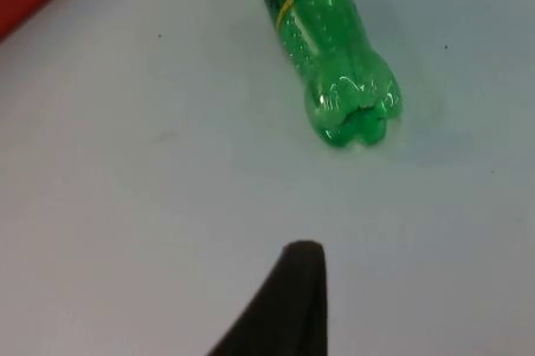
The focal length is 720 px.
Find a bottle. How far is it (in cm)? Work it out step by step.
Location: (352, 96)
Edge pixels: (281, 41), (354, 4)
Apparent size = sqrt((354 - 281)^2 + (41 - 4)^2) = 82 px
Real size ≈ 5.6 cm
Depth = focal length * real size / apparent size = 720 * 5.6 / 82 = 49.2 cm
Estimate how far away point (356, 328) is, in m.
0.394
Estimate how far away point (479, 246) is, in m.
0.420
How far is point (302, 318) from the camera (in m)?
0.087
